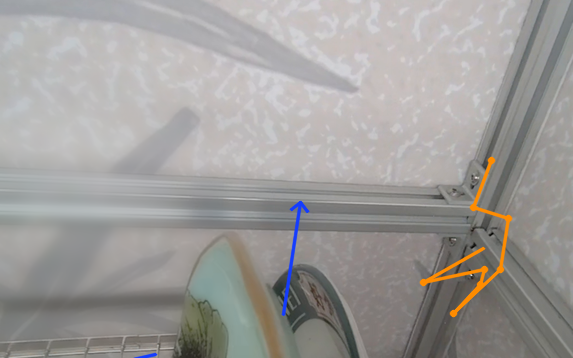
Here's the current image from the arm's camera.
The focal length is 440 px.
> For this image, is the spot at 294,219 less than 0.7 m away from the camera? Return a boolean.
true
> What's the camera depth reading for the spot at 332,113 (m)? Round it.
around 0.38 m
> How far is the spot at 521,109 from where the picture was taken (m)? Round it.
around 0.36 m
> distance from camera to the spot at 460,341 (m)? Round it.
around 0.46 m
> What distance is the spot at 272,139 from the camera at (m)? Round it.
around 0.39 m
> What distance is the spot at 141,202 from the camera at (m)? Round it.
around 0.36 m
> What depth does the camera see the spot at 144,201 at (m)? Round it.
around 0.36 m
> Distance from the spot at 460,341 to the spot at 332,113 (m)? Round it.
around 0.28 m
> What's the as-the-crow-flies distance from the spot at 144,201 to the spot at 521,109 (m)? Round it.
around 0.31 m
